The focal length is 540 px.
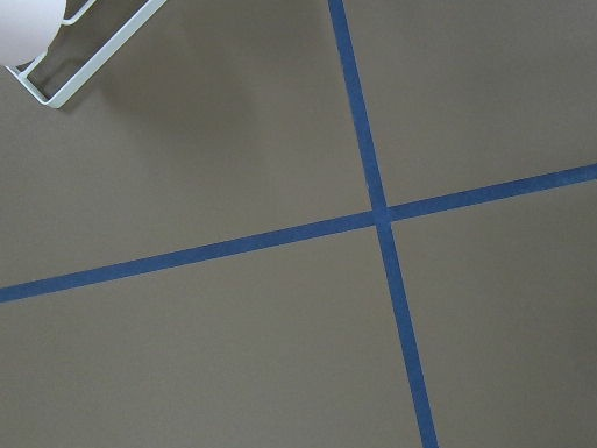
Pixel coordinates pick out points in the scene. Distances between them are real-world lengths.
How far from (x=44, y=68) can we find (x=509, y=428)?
15.61 inches

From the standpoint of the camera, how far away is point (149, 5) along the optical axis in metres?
0.37

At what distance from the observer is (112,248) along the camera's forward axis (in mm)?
378

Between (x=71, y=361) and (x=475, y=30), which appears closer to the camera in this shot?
(x=475, y=30)

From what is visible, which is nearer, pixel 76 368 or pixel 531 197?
pixel 531 197

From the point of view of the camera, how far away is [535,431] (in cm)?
34.7

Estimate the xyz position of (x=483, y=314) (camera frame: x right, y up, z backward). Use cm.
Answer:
(12.1, -5.9, -35.1)

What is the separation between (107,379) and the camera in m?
0.38

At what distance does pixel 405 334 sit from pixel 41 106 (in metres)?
0.29

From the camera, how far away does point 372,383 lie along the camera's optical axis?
35.9 cm

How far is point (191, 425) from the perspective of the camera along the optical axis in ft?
1.22

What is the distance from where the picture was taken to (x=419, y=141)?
354mm

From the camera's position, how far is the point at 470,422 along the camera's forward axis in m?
0.35

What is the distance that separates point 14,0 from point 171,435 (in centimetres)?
28.0

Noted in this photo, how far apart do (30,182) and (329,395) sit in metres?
0.25

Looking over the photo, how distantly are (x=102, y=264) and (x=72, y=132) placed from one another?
3.73 inches

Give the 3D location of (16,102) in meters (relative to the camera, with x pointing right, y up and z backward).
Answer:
(-0.198, 0.085, -0.384)

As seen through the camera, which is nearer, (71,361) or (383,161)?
(383,161)

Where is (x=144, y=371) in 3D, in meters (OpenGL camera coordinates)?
(-0.104, -0.101, -0.376)

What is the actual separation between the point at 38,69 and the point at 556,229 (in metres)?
0.37

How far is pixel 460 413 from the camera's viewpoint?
1.157 ft
